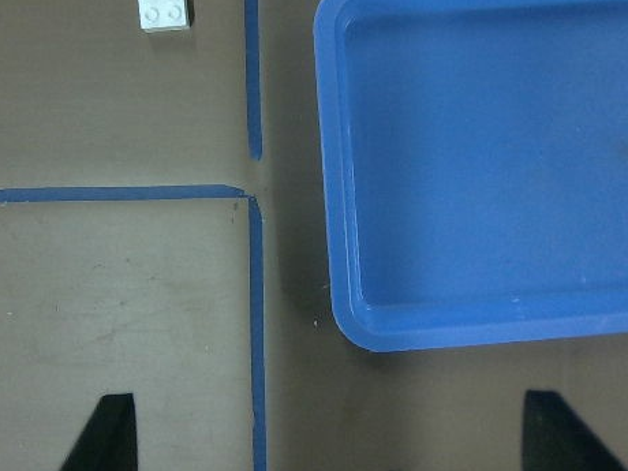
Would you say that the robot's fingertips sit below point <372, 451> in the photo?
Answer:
no
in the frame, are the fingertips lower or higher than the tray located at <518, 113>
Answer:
lower
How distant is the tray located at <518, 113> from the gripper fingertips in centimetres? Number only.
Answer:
36.5
